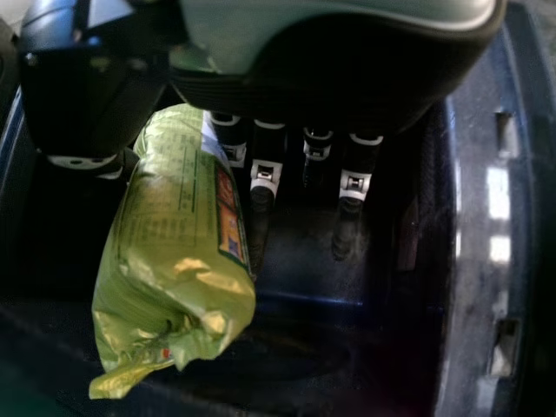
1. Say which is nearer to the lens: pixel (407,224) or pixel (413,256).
Pixel (413,256).
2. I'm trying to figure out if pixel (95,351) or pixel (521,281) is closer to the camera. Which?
Pixel (521,281).
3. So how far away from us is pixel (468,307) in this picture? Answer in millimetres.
About 107 millimeters.
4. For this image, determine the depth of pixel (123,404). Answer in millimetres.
About 122 millimeters.
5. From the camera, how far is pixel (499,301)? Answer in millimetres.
About 105 millimeters.
